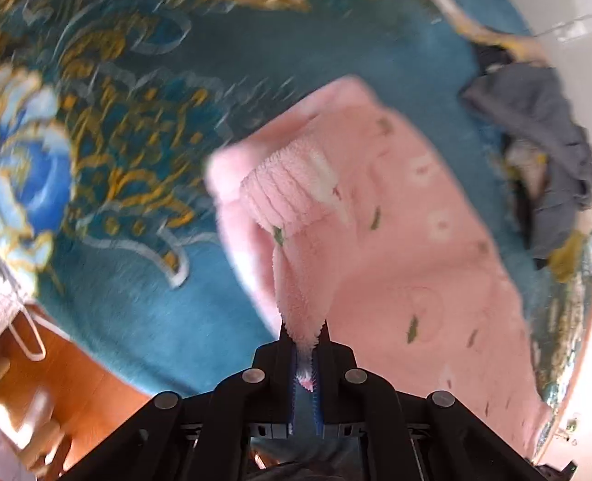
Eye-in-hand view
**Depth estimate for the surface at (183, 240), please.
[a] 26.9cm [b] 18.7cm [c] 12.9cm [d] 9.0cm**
b

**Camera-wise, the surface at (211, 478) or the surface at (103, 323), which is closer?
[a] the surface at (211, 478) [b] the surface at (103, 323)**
a

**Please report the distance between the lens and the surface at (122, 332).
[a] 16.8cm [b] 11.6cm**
a

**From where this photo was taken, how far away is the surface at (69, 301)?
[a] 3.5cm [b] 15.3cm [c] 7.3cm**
b

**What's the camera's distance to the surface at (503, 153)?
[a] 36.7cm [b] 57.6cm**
a

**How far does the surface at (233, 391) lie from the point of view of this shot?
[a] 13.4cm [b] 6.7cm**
b

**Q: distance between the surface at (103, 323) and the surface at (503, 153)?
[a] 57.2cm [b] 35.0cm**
a

